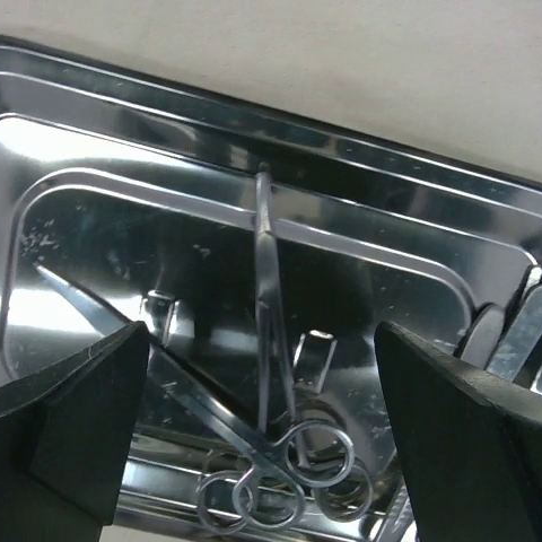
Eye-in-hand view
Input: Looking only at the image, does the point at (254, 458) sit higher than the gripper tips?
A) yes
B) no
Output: B) no
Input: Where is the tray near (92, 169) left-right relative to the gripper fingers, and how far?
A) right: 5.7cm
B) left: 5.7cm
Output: B) left: 5.7cm
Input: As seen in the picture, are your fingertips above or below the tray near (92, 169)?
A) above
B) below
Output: B) below
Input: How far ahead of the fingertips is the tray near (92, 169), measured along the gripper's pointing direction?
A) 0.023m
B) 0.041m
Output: B) 0.041m
